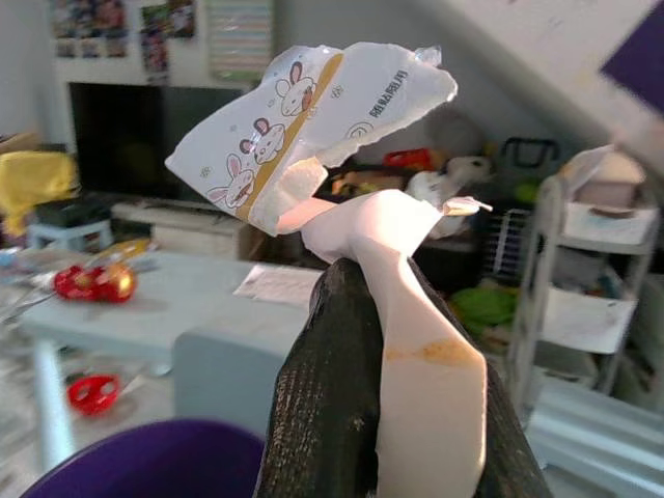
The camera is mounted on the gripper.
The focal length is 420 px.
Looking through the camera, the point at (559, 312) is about 1.143 metres away.
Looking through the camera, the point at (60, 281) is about 1.006 metres away.
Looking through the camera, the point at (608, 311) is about 1.092 metres away.
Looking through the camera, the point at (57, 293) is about 1.012 metres away.
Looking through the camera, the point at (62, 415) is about 1.056 metres away.
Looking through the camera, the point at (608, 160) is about 1.094 metres away.
